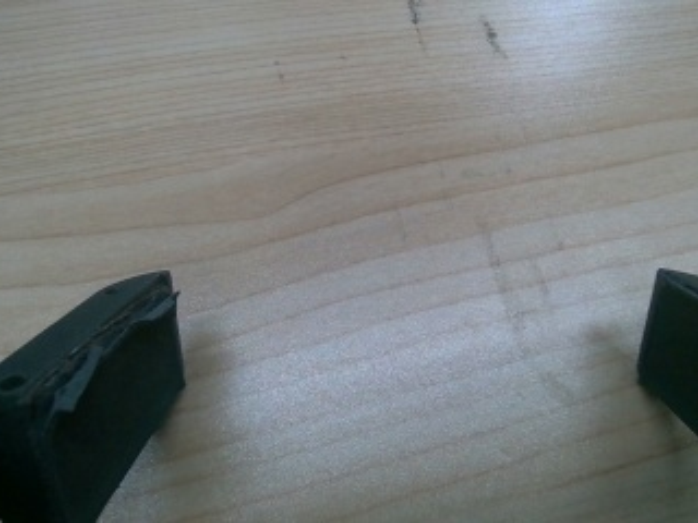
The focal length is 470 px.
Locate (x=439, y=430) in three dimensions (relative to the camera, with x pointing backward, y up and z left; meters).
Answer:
(-0.097, -0.035, -0.019)

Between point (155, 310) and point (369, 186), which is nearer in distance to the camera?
point (155, 310)

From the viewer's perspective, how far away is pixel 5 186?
0.395 feet

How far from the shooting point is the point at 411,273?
0.11 m

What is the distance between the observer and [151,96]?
0.13 meters

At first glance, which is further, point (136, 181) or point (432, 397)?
point (136, 181)

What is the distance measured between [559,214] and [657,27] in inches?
3.20

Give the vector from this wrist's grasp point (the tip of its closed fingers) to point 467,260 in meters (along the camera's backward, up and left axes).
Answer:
(-0.001, 0.007, -0.016)

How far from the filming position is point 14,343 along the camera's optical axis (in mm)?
104

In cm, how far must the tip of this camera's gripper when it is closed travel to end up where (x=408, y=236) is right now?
1.3

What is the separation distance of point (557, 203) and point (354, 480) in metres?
0.08

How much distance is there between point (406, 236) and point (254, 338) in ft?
0.14

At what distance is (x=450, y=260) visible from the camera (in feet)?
0.37

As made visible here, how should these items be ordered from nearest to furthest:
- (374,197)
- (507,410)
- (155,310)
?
(155,310) < (507,410) < (374,197)

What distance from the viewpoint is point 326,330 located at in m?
0.11

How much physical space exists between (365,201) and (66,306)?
0.07 metres

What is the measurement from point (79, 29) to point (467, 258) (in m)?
0.13

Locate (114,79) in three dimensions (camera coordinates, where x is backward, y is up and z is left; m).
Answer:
(-0.135, 0.052, 0.067)

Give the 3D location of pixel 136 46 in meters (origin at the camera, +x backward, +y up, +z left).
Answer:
(-0.140, 0.064, 0.063)

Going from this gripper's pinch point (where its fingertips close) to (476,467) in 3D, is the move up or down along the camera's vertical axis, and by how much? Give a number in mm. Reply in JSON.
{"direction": "down", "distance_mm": 35}

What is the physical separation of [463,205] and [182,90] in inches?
3.32

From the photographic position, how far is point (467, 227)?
0.12 meters

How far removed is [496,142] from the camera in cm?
12.7

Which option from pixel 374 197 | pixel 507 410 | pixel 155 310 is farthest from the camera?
pixel 374 197

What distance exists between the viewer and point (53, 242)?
0.374 feet

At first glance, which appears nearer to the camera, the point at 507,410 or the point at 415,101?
the point at 507,410

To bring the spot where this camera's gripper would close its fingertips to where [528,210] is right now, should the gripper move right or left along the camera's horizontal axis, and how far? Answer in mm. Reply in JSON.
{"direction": "right", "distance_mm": 33}
